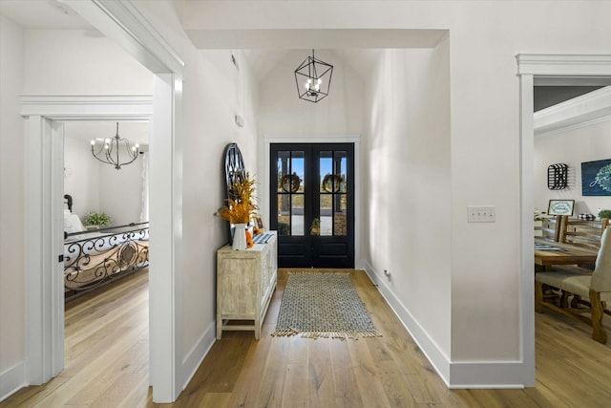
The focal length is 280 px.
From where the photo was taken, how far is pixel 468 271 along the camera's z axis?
1943mm

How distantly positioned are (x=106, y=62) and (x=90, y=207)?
20.0 ft

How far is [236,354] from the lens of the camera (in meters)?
2.34

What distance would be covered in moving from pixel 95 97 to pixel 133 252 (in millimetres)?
3304

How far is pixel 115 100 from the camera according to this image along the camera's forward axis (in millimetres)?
2025

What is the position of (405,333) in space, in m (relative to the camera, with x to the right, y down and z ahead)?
(0.95, 1.23, 2.70)

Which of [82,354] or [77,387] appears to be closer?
[77,387]

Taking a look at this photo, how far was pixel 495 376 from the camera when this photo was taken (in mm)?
1940

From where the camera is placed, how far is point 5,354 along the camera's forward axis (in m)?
1.83

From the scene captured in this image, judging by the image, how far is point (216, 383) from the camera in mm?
1975

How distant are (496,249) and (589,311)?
7.00 feet

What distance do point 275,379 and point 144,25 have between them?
233 cm

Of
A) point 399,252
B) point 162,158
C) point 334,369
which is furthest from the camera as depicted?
point 399,252

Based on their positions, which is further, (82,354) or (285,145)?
(285,145)

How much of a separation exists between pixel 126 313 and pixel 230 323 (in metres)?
1.33

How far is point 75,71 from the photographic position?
2.03 metres

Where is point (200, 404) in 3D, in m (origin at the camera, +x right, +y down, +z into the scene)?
(-0.65, 1.25, 1.76)

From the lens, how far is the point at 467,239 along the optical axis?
194 cm

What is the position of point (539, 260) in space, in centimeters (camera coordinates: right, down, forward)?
(242, 58, 294)

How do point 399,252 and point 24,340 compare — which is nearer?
point 24,340

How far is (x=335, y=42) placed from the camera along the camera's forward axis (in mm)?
2082

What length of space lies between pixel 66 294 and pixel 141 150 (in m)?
4.30

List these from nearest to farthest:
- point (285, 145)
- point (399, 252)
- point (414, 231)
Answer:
point (414, 231)
point (399, 252)
point (285, 145)
